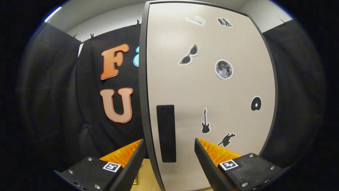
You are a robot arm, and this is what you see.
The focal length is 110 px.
**Give me the depth of the point at (109,73). Give it in centimeters. Digits only.**
71.6

**How far into the scene is the shoe cabinet door @ (209,95), counting from the camera (centimeters)? Digits only.**
19.4

**Is the point at (215,85) more remote from the camera than the point at (135,123)?**
no

**Report the point-to-point distance between the point at (131,138) and the shoe cabinet door @ (209,95). Give it in centimeters. Digits only.**
73.7

**dist the point at (135,123) to the point at (215,85) (centimeters)? Digits only.**
65.5

**what's the gap in depth from the point at (212,28) to the point at (131,138)
Give it in centimeters. Digits only.**
52.5

**How far into the scene is the point at (134,31), counting from the camera (centimeters)? Digits only.**
71.6

**What's the distance from my viewpoint to the point at (222,47) (centimeters)? Digits only.**
18.8

